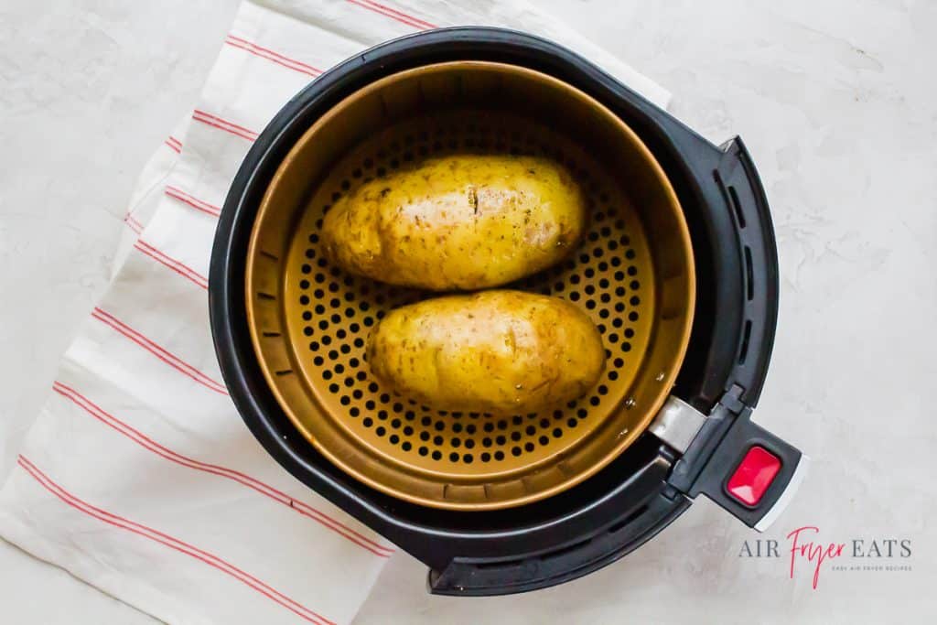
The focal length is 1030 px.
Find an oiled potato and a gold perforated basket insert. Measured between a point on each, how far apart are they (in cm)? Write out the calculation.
Oiled potato: at (458, 222), depth ≈ 48.7 cm
Gold perforated basket insert: at (350, 306), depth ≈ 53.3 cm
Offset across the image ≈ 6.8 cm
Depth offset = 53.3 - 48.7 = 4.6 cm
Straight-line distance = √(offset across the image² + depth offset²) = √(6.8² + 4.6²) = 8.2 cm
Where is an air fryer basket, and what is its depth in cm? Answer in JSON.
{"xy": [654, 454], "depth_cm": 46.5}
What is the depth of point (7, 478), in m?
0.593
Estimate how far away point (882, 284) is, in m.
0.581
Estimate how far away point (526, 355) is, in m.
0.480
